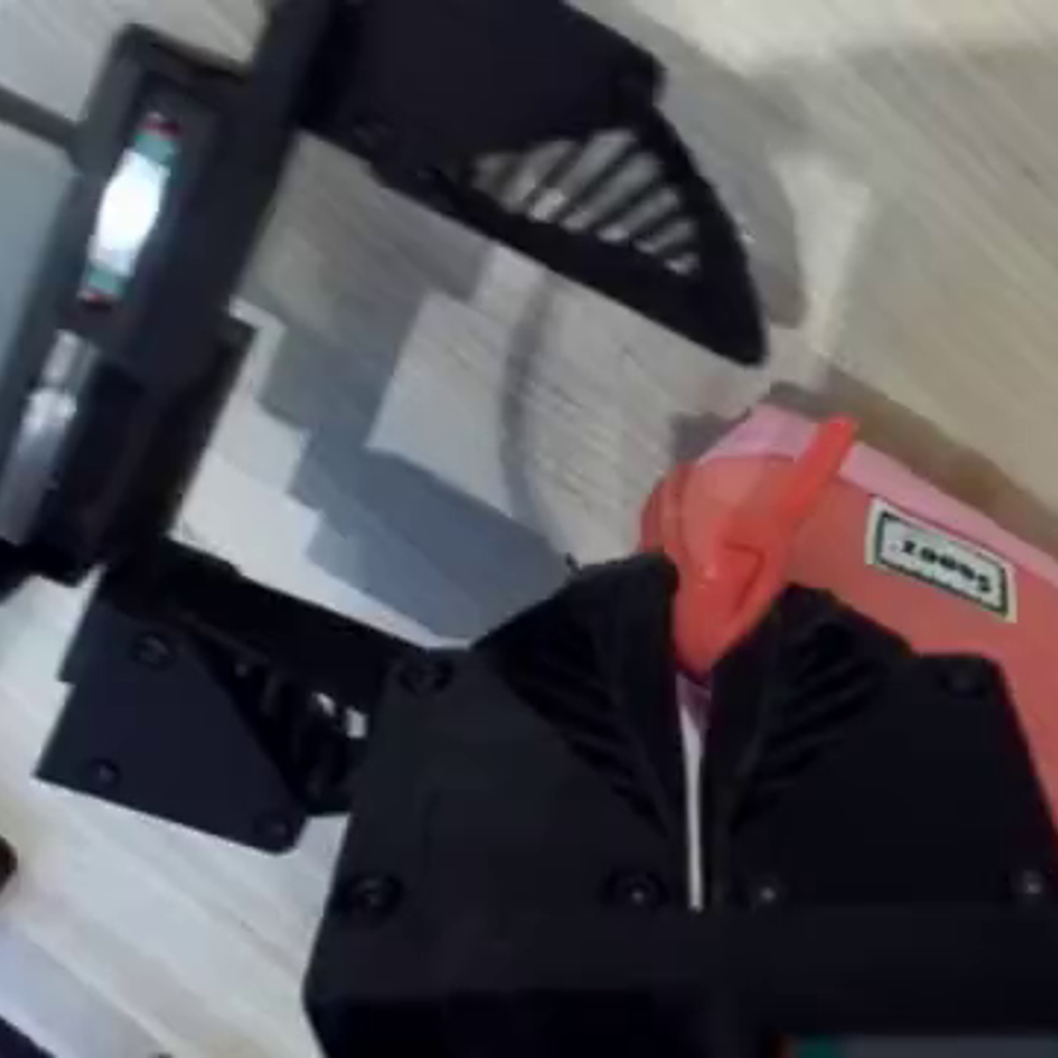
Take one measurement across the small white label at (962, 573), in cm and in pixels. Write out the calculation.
True span ≈ 3.6 cm
Opposite edges: (869, 528), (1015, 599)
Apparent span = sqrt((1015 - 869)^2 + (599 - 528)^2) = 162 px
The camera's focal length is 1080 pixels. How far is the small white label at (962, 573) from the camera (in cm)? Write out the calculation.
Depth = focal length * true span / apparent span = 1080 * 3.6 / 162 = 24.0 cm
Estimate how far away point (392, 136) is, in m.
0.182
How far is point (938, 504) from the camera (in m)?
0.252
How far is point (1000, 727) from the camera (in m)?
0.142
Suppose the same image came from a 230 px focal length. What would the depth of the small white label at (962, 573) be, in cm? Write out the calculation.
Depth = focal length * true span / apparent span = 230 * 3.6 / 162 = 5.1 cm
